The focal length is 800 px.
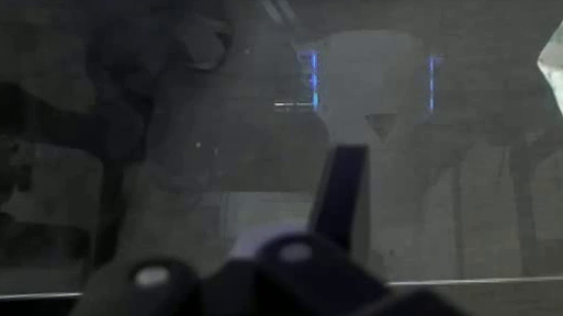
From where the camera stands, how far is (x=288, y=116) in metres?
0.79

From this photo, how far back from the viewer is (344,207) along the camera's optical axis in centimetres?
13.1

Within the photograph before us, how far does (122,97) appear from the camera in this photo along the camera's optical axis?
0.79 meters

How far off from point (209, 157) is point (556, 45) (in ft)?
1.67

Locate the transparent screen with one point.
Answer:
(225, 226)

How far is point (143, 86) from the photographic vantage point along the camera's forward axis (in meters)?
0.80

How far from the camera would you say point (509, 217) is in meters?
0.72

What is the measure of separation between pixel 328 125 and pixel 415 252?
14.8 centimetres

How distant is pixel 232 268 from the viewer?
12.4cm

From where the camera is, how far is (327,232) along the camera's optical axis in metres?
0.13

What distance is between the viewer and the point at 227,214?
30.84 inches

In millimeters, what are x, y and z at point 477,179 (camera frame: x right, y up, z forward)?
(181, -21, 734)

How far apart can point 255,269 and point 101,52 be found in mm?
692

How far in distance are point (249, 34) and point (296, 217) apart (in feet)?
0.62

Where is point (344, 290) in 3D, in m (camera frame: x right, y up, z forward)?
(0.009, -0.018, 0.109)
